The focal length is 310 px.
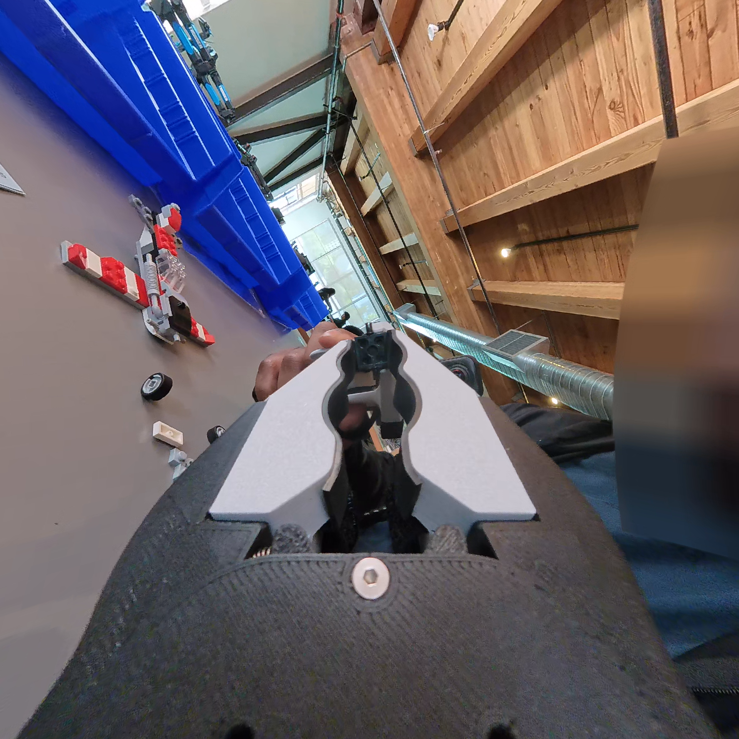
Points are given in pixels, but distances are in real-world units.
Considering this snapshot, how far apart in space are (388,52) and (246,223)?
5359mm

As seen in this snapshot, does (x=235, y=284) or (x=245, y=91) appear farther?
(x=245, y=91)

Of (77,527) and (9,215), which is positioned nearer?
(77,527)

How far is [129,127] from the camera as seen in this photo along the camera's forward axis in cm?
27.1

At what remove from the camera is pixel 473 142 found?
3768 millimetres

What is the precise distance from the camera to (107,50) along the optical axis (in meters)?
0.377

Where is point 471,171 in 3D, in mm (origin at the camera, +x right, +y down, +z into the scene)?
(1336, -2593, 4068)

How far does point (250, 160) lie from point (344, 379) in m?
4.274

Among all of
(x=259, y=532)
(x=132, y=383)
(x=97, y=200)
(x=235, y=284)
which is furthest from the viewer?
(x=235, y=284)

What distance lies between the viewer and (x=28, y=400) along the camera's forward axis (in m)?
0.112

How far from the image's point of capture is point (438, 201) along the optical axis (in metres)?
4.821

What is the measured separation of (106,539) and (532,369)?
146.55 inches

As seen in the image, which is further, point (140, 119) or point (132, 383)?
point (140, 119)

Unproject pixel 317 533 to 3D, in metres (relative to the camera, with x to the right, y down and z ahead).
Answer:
(-0.044, 0.140, 0.265)

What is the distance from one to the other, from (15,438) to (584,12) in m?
3.599

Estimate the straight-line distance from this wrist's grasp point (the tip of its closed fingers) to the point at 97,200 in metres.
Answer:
0.244

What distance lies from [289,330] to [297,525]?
70.1 cm

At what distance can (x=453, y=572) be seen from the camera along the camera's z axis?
0.167 feet

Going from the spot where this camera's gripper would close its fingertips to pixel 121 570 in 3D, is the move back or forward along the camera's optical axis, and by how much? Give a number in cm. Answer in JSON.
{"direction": "back", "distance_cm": 9.7}

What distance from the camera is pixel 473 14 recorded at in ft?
9.552

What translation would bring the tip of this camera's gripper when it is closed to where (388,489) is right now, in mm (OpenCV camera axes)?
(20, 141, 170)

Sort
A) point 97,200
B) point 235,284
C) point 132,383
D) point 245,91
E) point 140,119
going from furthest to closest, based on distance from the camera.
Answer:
point 245,91 > point 235,284 > point 140,119 > point 97,200 > point 132,383

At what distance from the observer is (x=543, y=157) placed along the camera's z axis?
9.923 feet

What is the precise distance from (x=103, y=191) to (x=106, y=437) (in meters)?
0.228

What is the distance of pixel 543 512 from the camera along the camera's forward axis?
0.064 m

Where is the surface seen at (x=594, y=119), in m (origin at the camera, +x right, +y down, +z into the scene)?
(1.768, -1.968, 2.441)

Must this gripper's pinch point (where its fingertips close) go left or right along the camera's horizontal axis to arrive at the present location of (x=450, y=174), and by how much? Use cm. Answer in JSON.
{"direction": "right", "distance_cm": 116.3}
